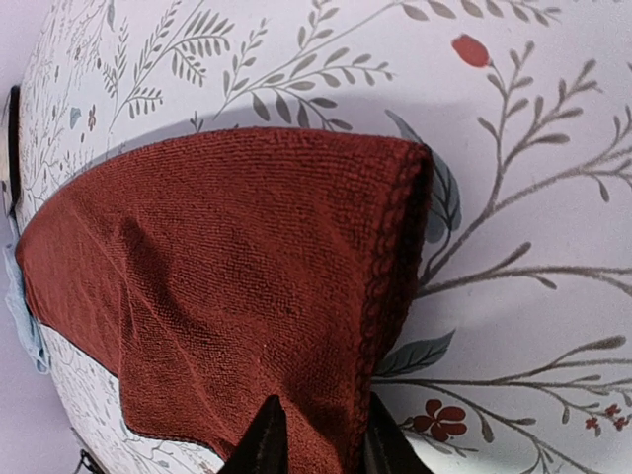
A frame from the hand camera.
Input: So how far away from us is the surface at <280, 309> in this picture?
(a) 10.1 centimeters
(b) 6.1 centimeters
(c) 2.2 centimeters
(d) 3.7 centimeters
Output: a
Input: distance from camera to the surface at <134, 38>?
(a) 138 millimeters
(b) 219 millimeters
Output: a
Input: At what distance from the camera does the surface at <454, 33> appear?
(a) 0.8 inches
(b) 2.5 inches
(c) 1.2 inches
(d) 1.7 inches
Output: b
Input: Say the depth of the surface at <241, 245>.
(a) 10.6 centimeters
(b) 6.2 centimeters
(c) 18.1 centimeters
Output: a
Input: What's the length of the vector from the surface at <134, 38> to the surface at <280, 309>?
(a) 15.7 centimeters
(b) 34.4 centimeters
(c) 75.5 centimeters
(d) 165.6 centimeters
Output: a
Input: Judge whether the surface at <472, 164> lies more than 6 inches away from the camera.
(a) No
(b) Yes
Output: a
